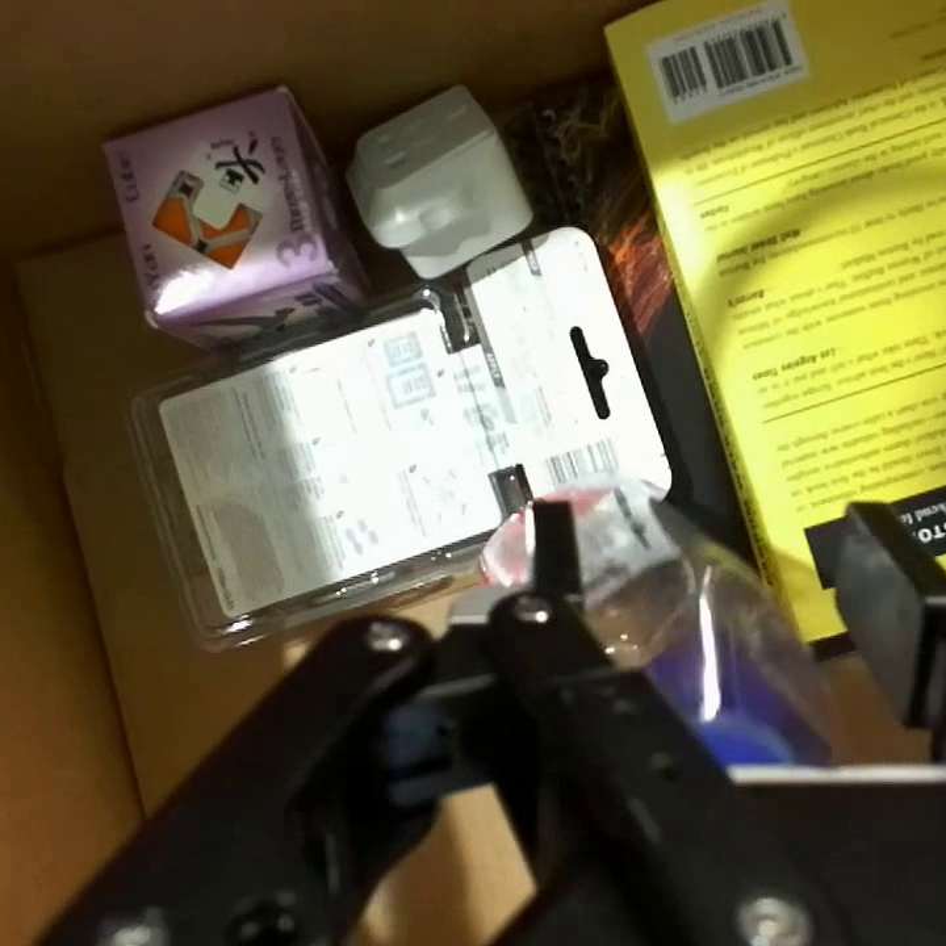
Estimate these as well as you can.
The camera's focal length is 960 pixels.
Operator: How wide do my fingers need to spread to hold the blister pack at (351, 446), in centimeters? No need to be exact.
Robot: 9
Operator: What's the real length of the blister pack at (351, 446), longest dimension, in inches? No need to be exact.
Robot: 7
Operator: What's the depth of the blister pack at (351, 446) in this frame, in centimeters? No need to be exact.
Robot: 33
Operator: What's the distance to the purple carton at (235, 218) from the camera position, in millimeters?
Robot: 297
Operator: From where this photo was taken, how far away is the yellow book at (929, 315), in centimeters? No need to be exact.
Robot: 30
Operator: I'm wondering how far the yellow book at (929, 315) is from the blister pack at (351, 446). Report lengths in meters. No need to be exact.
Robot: 0.19
